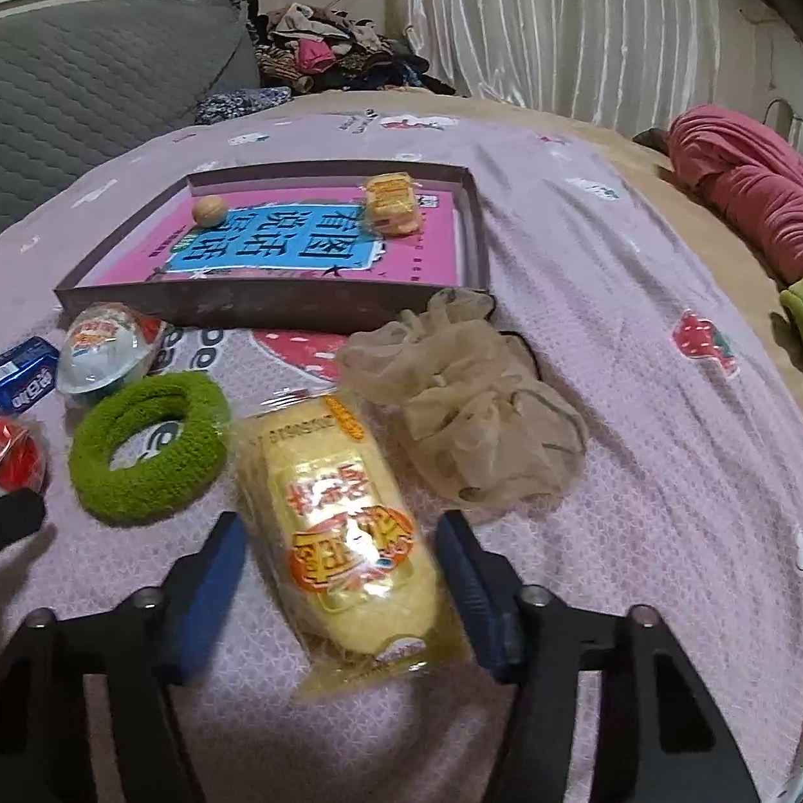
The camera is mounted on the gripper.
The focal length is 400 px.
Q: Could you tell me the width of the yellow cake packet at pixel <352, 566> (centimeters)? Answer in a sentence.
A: My estimate is 4.4 cm.
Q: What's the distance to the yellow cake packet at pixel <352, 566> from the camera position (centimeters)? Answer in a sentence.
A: The depth is 9.7 cm.
